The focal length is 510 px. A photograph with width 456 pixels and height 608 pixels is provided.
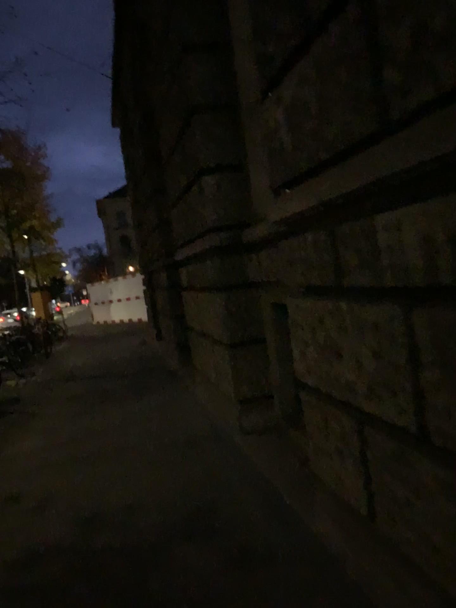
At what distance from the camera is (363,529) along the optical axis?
2.23 m

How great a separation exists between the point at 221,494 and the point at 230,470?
1.18 ft

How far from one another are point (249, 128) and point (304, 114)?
2.37 metres

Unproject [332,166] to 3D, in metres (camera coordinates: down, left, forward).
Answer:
(-0.51, -0.41, 1.96)

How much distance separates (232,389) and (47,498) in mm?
1681

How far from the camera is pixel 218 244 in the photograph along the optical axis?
178 inches

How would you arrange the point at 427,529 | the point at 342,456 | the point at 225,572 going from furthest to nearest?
the point at 225,572 > the point at 342,456 > the point at 427,529

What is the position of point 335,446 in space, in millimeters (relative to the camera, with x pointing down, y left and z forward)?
(700, -507, 2383)

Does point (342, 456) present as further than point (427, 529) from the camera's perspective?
Yes

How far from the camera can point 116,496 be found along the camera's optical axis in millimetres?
3611

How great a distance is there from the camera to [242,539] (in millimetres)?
2760

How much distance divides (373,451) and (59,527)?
2251 millimetres

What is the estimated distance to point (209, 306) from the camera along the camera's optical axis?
4852mm

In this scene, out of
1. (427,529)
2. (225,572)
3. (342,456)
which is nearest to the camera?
(427,529)

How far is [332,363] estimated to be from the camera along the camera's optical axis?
2.28m

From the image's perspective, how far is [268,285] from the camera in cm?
397

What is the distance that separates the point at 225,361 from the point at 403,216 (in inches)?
121

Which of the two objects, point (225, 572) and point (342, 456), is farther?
point (225, 572)

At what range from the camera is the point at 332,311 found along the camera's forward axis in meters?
2.22

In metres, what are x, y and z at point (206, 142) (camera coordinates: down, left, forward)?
(-1.31, 0.17, 4.30)

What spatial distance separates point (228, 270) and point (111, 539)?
233 centimetres

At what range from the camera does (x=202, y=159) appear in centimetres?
431
